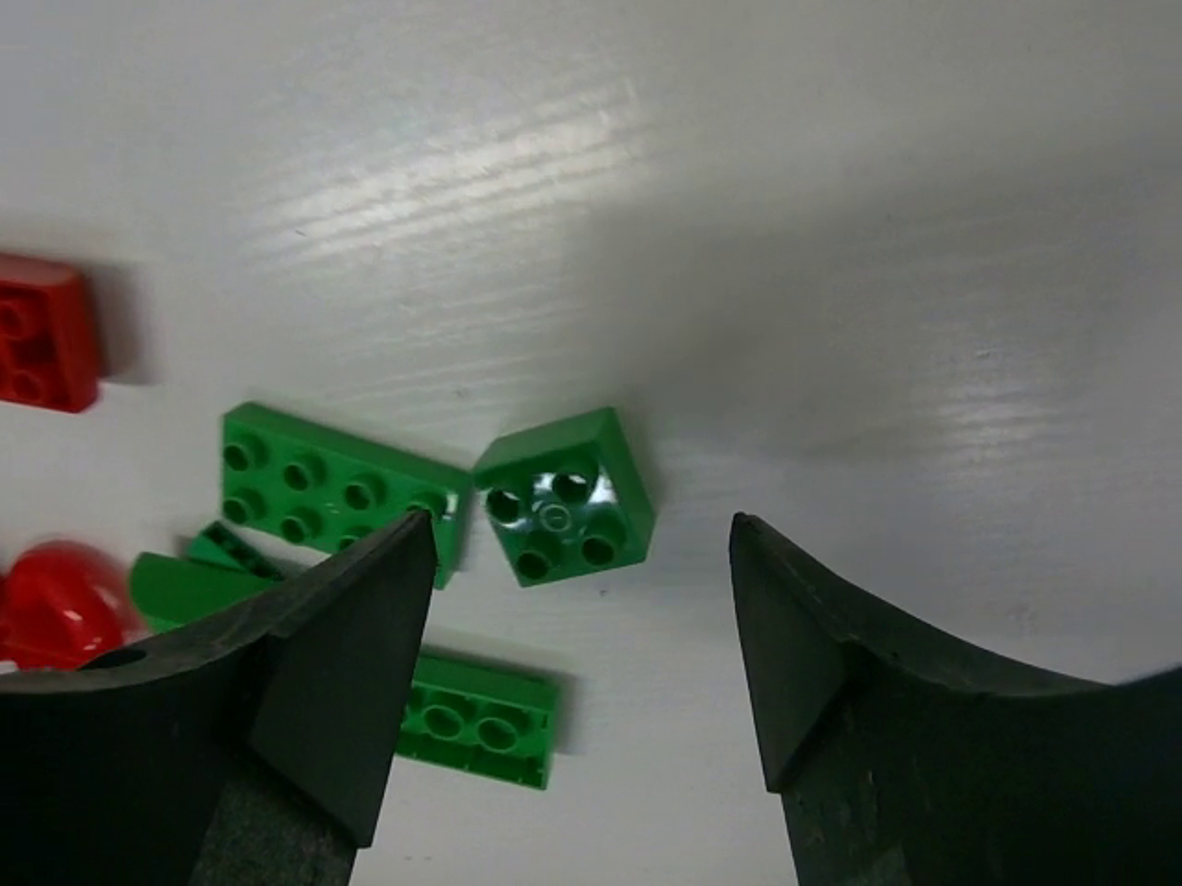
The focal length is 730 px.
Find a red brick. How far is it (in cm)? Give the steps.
Location: (37, 333)
Edges: (52, 261), (52, 408)
Size in the image = 408 − 261 = 147 px
Physical size ≈ 3.6 cm
Depth = focal length × physical size ÷ size in the image = 730 × 3.6 ÷ 147 = 17.9 cm
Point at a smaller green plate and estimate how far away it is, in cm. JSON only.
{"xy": [471, 711], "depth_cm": 20.6}
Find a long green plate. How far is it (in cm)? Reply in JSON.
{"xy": [333, 484], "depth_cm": 17.9}
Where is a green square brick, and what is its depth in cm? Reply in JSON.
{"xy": [564, 495], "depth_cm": 15.5}
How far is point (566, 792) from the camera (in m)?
0.223
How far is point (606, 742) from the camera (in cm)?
21.1
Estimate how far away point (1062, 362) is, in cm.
14.5
